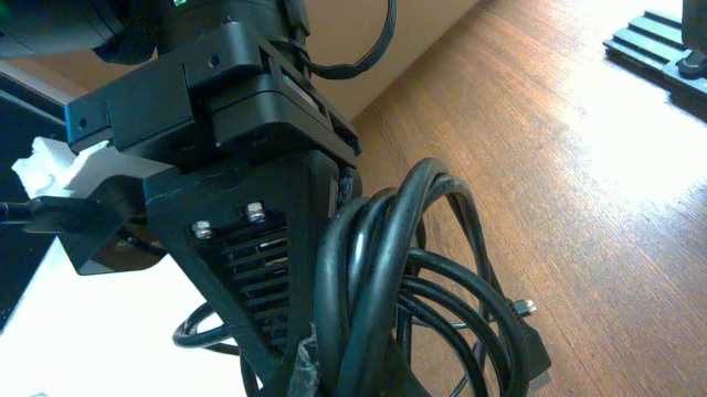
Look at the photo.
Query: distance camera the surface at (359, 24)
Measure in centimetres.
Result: 75.4 centimetres or so.
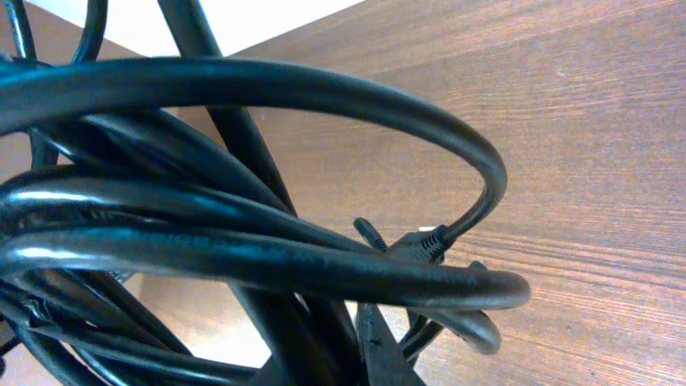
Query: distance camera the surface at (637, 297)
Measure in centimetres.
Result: 30.7 centimetres or so.
